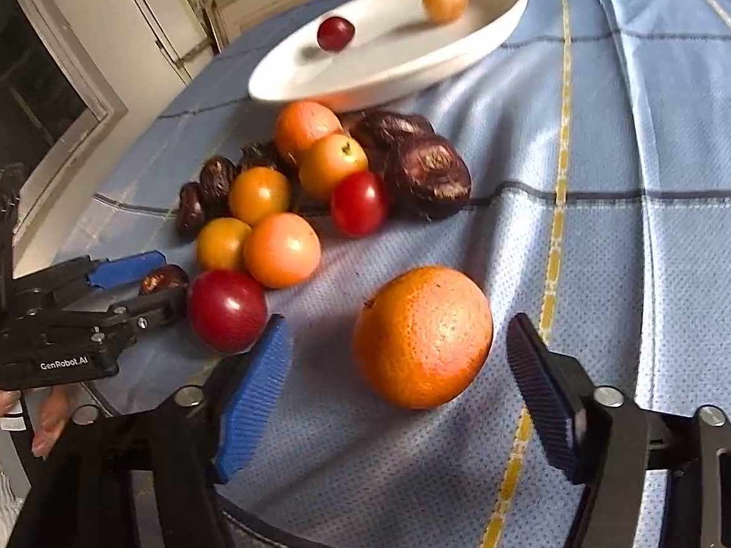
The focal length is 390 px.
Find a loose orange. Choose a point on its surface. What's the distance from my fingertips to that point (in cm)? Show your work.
Where the fingertips would meet: at (404, 326), depth ≈ 12.9 cm
Loose orange: at (422, 337), depth ≈ 10.3 cm
Ahead = object depth − fingertip depth = 10.3 − 12.9 = -2.6 cm
Right of the fingertips ≈ 0.5 cm
Down from the fingertips ≈ -0.4 cm
Total distance = √(ahead² + right² + down²) = √((-2.6)² + 0.5² + (-0.4)²) = 2.7 cm
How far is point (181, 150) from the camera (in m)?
0.379
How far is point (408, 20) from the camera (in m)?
0.354
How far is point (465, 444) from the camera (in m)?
0.108
